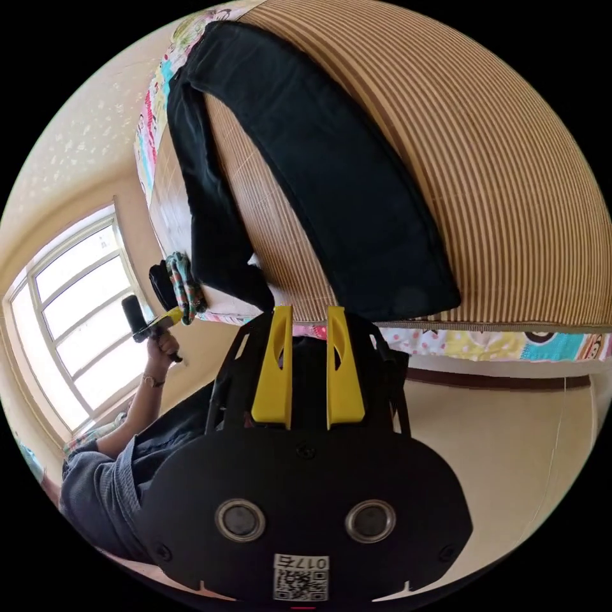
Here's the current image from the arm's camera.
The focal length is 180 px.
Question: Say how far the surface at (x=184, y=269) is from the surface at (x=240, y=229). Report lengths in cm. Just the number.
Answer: 47.6

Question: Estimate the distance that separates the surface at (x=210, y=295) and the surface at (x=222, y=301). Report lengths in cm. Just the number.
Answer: 9.9

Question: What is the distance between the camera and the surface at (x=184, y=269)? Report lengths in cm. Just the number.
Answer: 58.3

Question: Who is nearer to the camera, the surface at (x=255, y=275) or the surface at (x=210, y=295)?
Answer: surface at (x=255, y=275)

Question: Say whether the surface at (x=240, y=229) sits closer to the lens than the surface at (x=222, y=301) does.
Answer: yep

